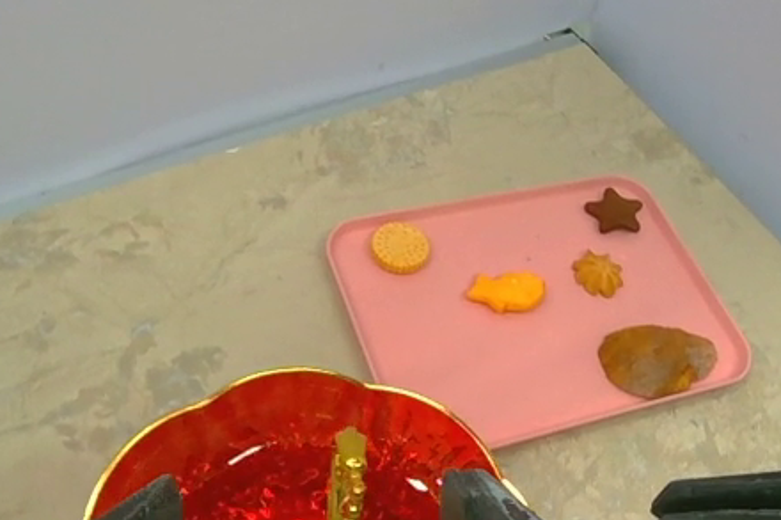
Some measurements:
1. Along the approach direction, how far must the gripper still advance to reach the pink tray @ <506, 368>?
30.5 centimetres.
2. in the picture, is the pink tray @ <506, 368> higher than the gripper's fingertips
Yes.
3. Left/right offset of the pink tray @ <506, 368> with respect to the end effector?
Right: 11.6 centimetres.
